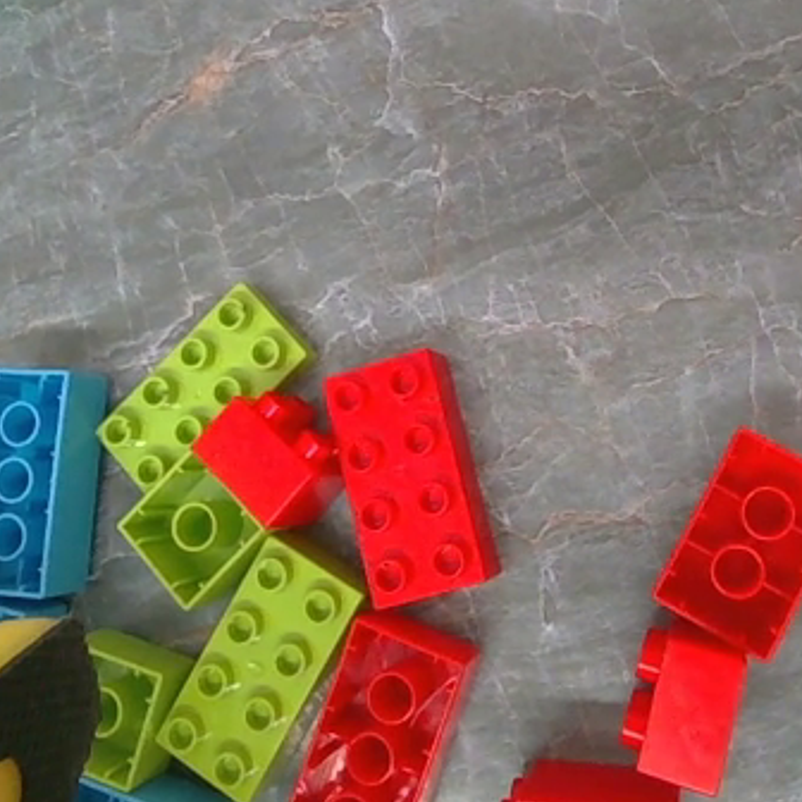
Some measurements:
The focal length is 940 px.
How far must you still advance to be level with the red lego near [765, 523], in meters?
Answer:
0.115
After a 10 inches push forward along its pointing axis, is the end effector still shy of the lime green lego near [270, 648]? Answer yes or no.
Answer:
no
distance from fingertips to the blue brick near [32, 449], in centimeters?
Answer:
22.8
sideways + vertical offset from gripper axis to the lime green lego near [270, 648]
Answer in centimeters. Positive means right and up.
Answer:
[-6.9, -11.7]
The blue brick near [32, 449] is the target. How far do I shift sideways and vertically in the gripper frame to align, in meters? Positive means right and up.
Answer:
[-0.145, -0.082]
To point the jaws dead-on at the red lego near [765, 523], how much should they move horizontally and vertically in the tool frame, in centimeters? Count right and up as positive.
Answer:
[+5.8, -7.5]
